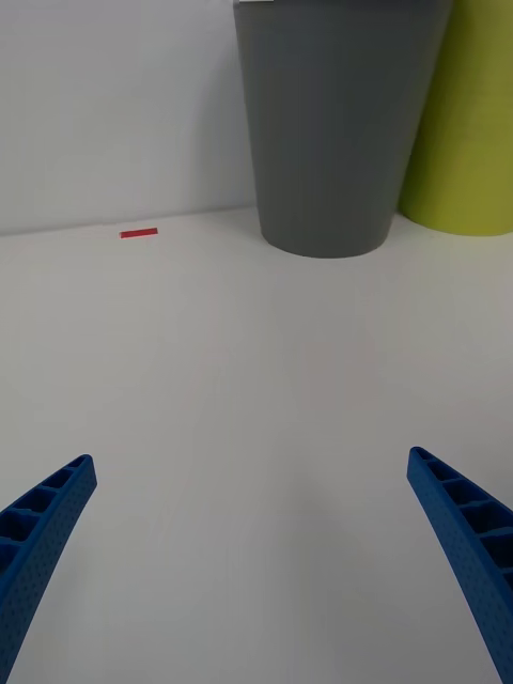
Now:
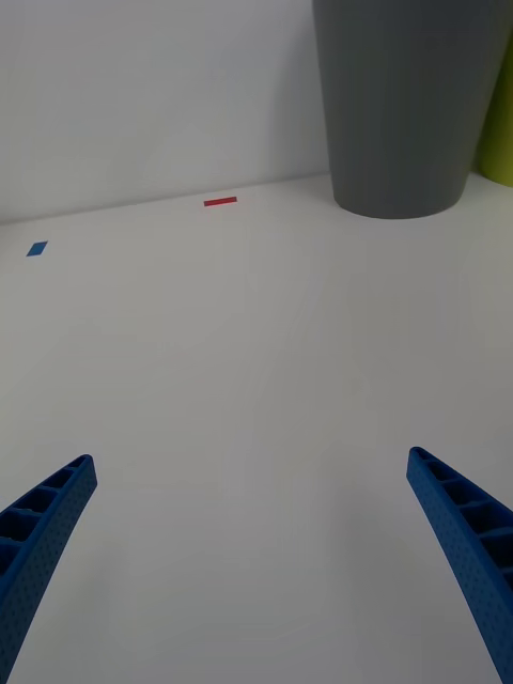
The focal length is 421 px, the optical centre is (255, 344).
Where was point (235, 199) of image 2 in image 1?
[156, 230]
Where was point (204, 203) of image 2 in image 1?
[121, 234]
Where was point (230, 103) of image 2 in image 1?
[148, 127]
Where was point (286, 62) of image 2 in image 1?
[209, 90]
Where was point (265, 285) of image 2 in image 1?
[189, 332]
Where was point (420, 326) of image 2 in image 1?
[361, 379]
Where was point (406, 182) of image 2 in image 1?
[336, 221]
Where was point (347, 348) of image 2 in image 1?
[285, 408]
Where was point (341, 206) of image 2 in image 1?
[268, 242]
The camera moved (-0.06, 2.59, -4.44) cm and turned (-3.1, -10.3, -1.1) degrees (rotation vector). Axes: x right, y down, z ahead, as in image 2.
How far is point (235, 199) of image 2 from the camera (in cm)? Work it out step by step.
Match in image 1: (156, 230)
Lens distortion: small
Without the rotation = (156, 230) rotated by (3.1, 10.3, 1.1) degrees = (235, 207)
Parallax in y = 207 - 199 = 8 px, too small to triangulate
Depth by eye ≈ 58.1 cm
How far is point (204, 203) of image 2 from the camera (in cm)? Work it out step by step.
Match in image 1: (121, 234)
Lens distortion: small
Without the rotation = (121, 234) rotated by (3.1, 10.3, 1.1) degrees = (202, 212)
Parallax in y = 212 - 203 = 9 px, too small to triangulate
Depth by eye ≈ 58.0 cm
